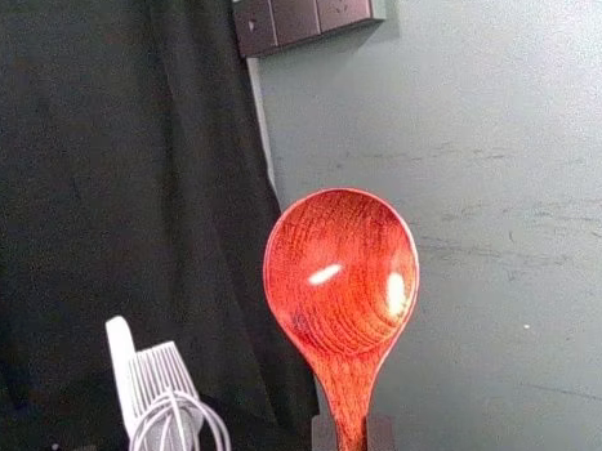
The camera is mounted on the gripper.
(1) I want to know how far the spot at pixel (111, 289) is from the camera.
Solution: 81.6 centimetres
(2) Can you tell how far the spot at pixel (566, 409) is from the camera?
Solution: 67.1 centimetres
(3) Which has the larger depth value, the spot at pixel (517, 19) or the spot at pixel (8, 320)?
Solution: the spot at pixel (8, 320)
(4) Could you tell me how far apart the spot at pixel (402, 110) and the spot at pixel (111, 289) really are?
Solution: 52.9 centimetres
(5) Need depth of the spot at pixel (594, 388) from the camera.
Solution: 64.0 centimetres
